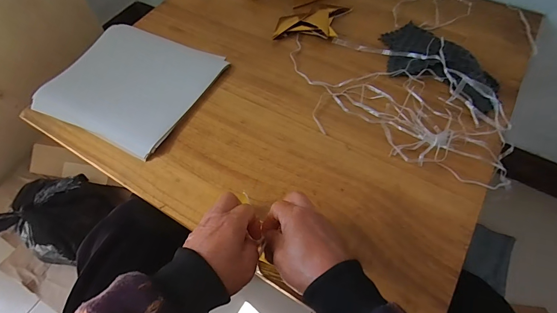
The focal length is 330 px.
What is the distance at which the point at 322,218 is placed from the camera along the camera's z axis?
331 mm

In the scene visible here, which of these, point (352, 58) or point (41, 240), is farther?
point (41, 240)

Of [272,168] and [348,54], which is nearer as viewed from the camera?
[272,168]

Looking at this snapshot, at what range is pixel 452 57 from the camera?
20.66 inches

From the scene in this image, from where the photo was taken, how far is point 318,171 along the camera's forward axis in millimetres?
450

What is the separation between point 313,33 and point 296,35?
0.032m

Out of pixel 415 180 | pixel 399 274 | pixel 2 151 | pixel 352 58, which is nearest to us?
pixel 399 274

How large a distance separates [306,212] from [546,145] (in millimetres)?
833

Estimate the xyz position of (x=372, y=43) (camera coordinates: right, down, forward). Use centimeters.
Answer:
(16.6, -19.8, 57.2)

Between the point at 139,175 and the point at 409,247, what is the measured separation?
1.205 feet

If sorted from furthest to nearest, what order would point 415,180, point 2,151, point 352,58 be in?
point 2,151, point 352,58, point 415,180

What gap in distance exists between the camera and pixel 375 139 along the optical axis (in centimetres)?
47.1

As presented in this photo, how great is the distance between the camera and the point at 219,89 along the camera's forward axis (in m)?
0.533

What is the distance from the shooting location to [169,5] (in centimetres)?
64.3

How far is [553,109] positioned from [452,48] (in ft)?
1.599

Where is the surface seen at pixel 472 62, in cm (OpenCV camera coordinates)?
(30.3, -14.7, 51.2)

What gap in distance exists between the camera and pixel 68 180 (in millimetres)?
734

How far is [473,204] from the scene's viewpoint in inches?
16.33

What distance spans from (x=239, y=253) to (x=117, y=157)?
0.270m

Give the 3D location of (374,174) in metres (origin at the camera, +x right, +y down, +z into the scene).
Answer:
(0.130, 0.024, 0.446)

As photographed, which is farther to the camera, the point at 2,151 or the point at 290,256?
the point at 2,151

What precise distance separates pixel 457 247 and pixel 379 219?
0.301ft

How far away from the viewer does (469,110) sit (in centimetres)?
48.5
